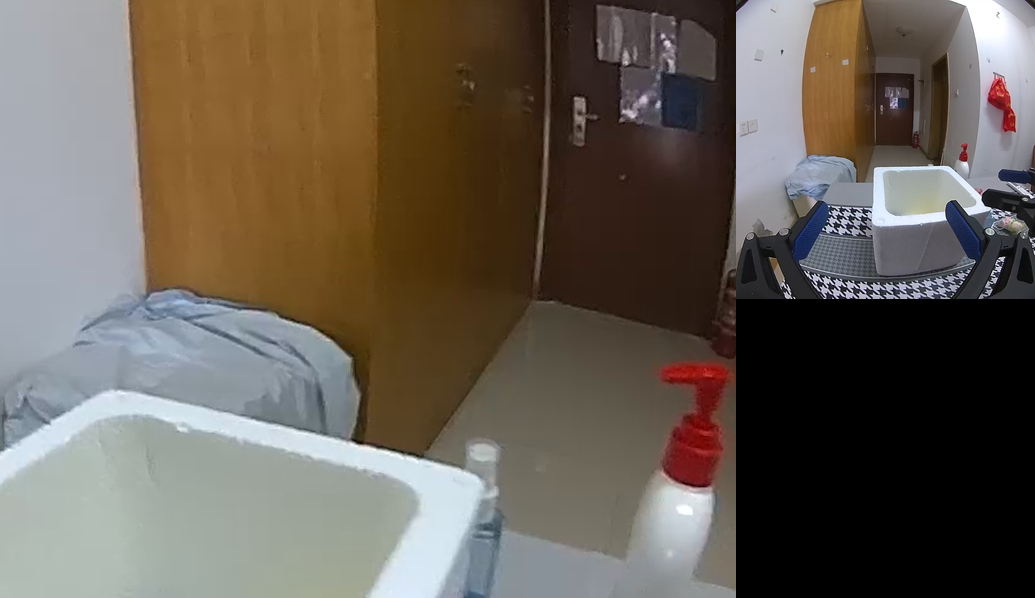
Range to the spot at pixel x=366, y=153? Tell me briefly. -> 4.5 ft from the camera.
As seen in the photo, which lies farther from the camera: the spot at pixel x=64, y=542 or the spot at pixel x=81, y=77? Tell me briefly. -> The spot at pixel x=81, y=77, I'd say.
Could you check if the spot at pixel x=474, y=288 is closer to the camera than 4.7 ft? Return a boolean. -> false
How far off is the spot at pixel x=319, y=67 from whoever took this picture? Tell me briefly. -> Roughly 4.5 ft.
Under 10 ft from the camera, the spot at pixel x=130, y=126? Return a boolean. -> true
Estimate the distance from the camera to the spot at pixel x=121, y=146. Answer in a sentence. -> It's 5.0 ft away.
